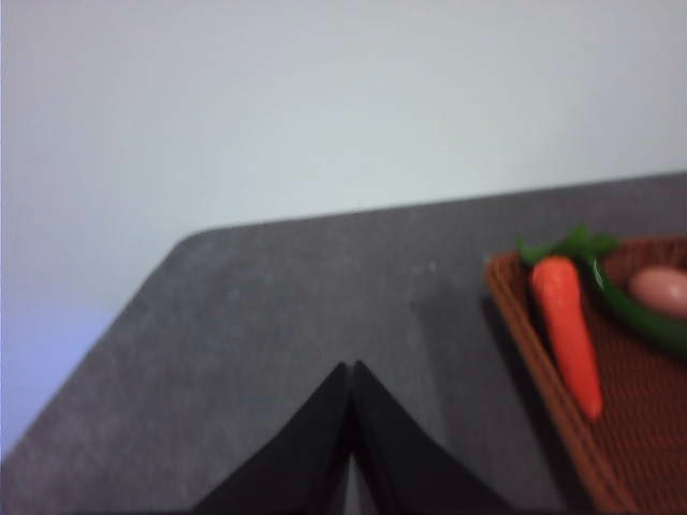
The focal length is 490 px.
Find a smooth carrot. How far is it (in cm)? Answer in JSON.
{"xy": [554, 274], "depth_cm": 39.7}
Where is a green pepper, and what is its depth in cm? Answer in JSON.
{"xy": [663, 332], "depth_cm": 37.0}
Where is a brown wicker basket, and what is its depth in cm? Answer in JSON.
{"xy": [628, 456], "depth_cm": 30.7}
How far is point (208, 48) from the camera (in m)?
0.653
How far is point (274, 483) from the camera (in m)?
0.073
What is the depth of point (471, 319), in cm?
47.6
